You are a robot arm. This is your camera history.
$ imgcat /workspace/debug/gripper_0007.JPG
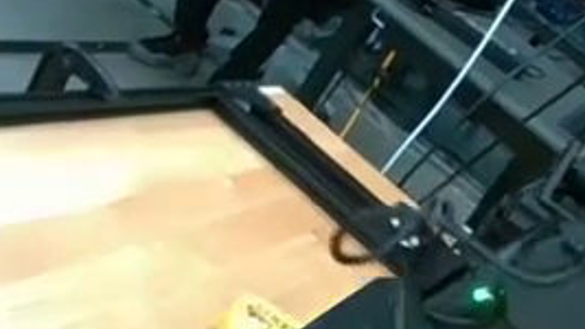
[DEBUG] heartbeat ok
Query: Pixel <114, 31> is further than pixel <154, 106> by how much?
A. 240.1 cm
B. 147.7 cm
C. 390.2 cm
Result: A
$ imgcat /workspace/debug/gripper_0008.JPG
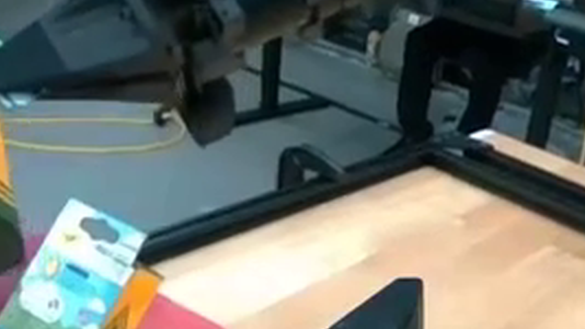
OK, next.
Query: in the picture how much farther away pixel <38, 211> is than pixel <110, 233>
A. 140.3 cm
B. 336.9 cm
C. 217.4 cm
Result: C
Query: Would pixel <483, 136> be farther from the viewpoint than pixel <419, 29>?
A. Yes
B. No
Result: B
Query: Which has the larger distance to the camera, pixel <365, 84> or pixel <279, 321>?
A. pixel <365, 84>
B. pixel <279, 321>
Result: A
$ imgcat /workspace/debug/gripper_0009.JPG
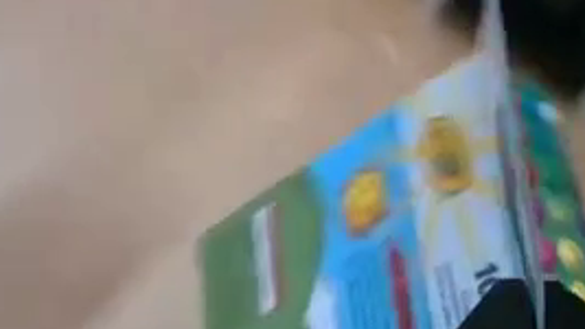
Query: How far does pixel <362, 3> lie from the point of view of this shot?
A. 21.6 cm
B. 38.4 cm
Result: B
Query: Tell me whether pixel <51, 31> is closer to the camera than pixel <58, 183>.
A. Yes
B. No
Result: B
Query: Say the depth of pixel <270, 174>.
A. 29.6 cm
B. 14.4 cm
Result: A
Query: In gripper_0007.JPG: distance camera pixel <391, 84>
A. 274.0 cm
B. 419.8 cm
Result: A
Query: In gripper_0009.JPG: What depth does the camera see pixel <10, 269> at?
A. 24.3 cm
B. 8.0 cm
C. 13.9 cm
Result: A
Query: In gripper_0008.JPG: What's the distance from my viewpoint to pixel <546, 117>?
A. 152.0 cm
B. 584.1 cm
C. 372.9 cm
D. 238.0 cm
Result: D
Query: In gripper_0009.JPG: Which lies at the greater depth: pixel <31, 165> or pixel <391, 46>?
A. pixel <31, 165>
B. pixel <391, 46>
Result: B
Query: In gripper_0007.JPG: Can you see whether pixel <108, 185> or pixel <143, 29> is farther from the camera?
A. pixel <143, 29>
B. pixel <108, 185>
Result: A
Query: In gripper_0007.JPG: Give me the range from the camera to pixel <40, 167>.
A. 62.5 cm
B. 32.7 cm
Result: A
